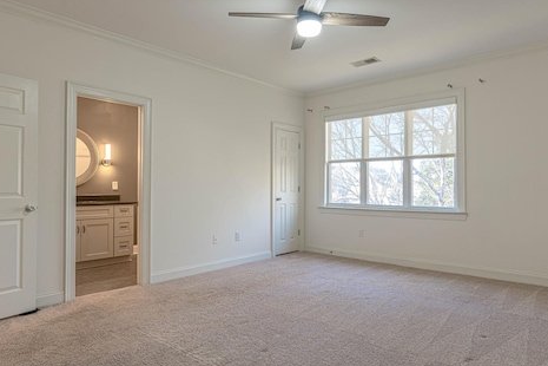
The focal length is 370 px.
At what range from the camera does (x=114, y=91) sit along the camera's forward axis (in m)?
4.03

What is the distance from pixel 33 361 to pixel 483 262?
4935 millimetres

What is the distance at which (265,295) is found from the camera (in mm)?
3876

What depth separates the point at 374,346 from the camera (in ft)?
8.78

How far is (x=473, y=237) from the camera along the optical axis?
487 cm

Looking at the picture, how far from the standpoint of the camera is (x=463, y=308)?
353 cm

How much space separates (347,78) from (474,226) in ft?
9.08

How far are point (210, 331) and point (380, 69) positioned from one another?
4.17 metres

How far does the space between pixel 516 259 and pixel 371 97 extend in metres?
2.98

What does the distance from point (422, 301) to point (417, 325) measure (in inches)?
27.6

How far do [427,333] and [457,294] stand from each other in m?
1.31

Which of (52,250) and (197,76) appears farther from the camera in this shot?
(197,76)

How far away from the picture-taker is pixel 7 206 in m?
3.10

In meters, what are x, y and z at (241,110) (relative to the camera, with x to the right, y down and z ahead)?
(-0.50, -1.09, 5.51)

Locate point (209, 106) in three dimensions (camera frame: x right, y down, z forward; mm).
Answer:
(-902, -1049, 5047)

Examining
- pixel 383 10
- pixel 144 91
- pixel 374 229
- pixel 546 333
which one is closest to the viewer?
pixel 546 333

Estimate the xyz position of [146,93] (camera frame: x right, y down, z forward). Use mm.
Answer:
(-1522, -1059, 4334)

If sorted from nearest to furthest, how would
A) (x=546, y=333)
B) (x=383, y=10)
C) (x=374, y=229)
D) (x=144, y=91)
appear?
(x=546, y=333) → (x=383, y=10) → (x=144, y=91) → (x=374, y=229)

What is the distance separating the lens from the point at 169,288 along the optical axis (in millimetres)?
4106

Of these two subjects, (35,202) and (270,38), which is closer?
(35,202)

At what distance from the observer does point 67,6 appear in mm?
3368

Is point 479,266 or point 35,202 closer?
point 35,202

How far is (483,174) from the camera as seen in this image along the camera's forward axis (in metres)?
4.81
